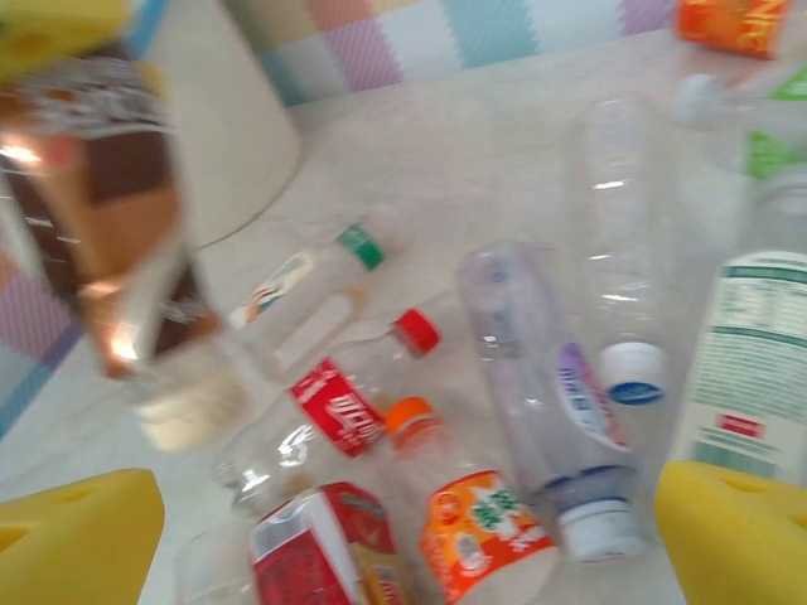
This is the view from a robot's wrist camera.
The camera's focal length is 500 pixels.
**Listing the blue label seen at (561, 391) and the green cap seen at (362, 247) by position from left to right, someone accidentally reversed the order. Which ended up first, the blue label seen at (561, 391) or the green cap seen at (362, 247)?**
the blue label

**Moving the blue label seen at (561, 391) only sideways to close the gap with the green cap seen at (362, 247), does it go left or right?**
left

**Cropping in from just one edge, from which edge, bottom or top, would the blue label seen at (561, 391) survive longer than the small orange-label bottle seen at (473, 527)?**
bottom

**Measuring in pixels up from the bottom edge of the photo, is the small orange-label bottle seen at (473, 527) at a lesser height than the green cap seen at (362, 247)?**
yes

